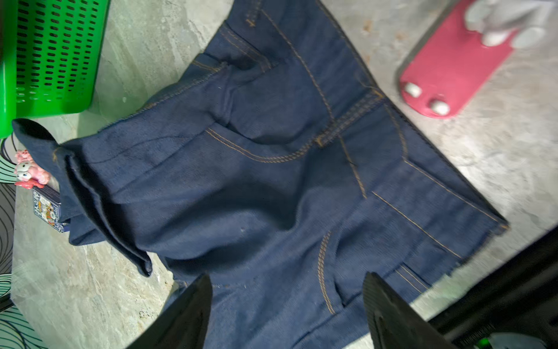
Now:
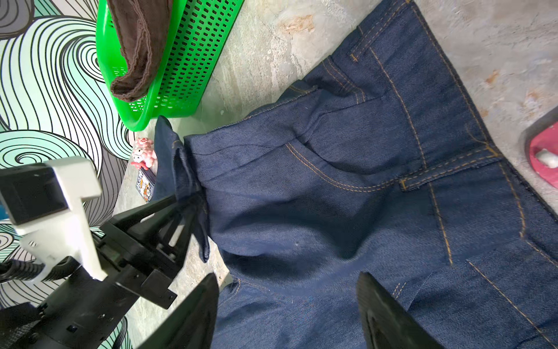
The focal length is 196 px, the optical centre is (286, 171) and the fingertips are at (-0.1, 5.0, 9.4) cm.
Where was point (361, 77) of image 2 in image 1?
[263, 43]
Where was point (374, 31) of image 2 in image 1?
out of view
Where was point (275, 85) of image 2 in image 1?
[178, 58]
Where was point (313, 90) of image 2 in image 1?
[222, 67]
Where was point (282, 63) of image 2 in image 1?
[181, 32]
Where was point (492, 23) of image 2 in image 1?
out of view
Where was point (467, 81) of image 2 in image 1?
[349, 31]
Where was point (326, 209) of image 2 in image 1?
[260, 187]
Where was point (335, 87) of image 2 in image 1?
[242, 59]
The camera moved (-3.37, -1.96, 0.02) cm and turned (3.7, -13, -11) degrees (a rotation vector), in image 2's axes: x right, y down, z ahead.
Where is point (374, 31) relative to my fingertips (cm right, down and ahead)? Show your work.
In image 1: out of view, so can't triangulate
Depth ≈ 18.2 cm
Right of the camera ≈ 8.1 cm
Down from the camera ≈ -12.2 cm
From the fingertips = (right, down, depth) − fingertips = (8.1, -12.2, 18.2) − (-0.1, 5.0, 9.4) = (8.2, -17.2, 8.8) cm
Would closing now pinch that exact spot? no
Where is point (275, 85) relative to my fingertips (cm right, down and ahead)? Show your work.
In image 1: (178, 58)
Lens distortion: small, but non-square pixels can throw off triangulation
Depth ≈ 26.7 cm
Right of the camera ≈ -1.4 cm
Down from the camera ≈ -11.0 cm
From the fingertips = (right, down, depth) − fingertips = (-1.4, -11.0, 26.7) − (-0.1, 5.0, 9.4) = (-1.3, -16.0, 17.3) cm
Would closing now pinch that exact spot? no
